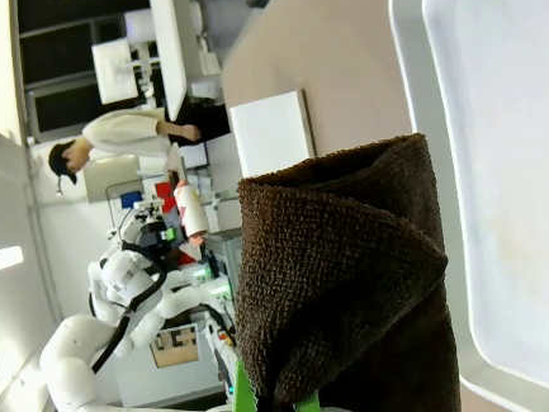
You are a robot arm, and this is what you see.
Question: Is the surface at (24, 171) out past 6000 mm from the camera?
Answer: no

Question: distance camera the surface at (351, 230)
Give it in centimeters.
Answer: 11.6

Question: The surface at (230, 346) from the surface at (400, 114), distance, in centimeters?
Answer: 228.6

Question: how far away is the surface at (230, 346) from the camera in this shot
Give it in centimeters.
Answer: 251.5

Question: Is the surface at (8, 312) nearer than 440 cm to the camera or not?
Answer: yes

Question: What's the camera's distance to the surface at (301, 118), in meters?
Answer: 0.640

